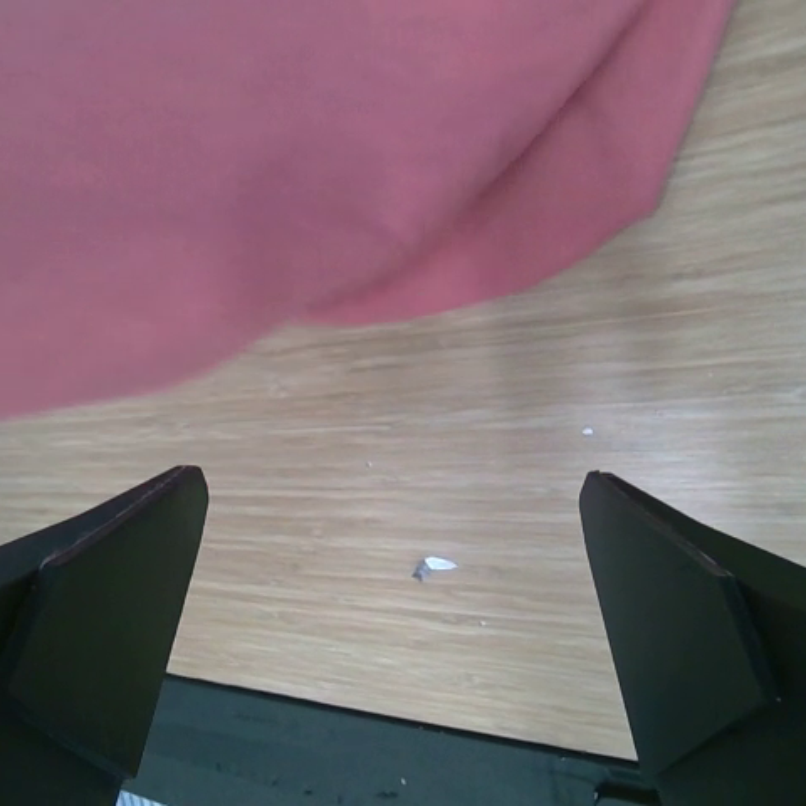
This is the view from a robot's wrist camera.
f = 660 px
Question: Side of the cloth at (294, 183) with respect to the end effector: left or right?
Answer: left

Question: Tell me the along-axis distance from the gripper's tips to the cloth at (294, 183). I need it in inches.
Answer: 7.6 in

